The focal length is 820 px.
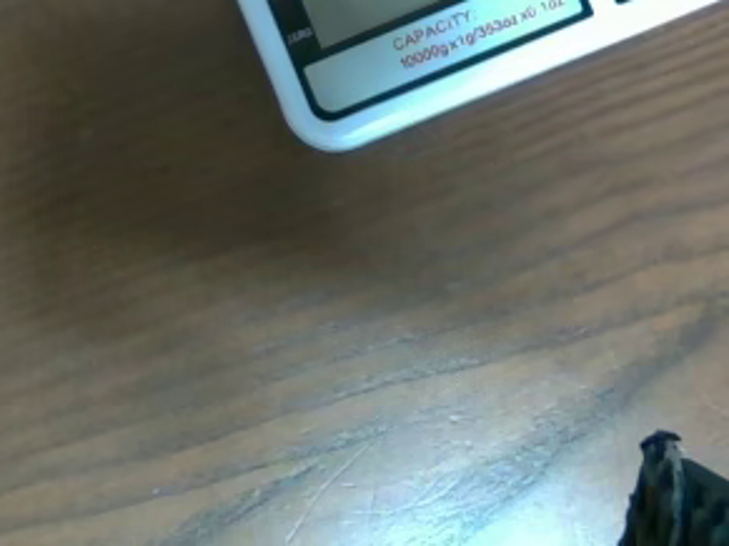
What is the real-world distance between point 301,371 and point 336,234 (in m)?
0.034

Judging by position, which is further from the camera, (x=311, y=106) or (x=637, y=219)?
(x=637, y=219)

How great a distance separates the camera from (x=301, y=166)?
0.198 metres

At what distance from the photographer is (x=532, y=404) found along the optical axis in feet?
0.662

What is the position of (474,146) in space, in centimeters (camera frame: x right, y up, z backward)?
(2.6, 3.1, -20.1)

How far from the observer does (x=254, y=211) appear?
197mm

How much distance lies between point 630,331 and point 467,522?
0.059 metres

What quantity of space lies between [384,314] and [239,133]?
5.6cm

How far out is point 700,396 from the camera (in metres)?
0.205

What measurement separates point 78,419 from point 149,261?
42 mm

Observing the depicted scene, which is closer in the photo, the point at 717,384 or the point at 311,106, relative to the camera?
the point at 311,106

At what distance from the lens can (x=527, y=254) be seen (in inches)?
7.95

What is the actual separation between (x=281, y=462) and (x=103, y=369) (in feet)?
0.159

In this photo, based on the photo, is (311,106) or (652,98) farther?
(652,98)

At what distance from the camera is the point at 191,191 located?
19.6cm

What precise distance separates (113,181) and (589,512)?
13.8 centimetres

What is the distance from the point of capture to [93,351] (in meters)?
0.194

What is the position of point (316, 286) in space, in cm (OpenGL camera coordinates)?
(-1.2, -0.3, -19.8)

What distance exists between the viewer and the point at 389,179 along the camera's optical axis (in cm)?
19.9

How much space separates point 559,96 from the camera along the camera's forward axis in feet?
0.665

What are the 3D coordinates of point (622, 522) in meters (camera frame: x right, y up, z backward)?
(0.059, -0.058, -0.203)
